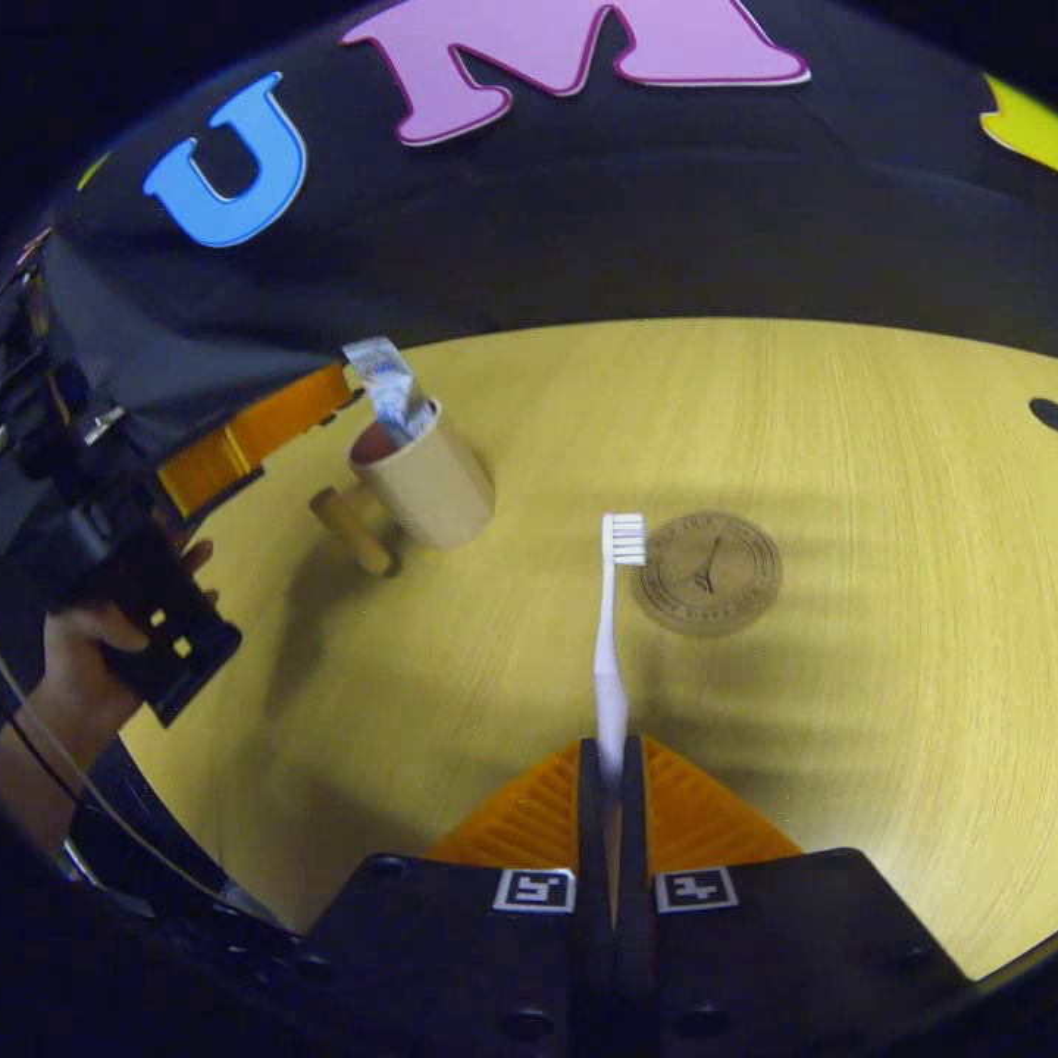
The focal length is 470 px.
Edge to edge, the round coaster located at [710, 573] spans 8.9 cm.
The nearer to the camera, of the cup located at [428, 478] and the worktop located at [898, 661], is the worktop.
The scene depth at the toothpaste located at [384, 390] is 26.5 cm.
The estimated depth of the toothbrush located at [610, 703] from the camera is 14.5 cm.
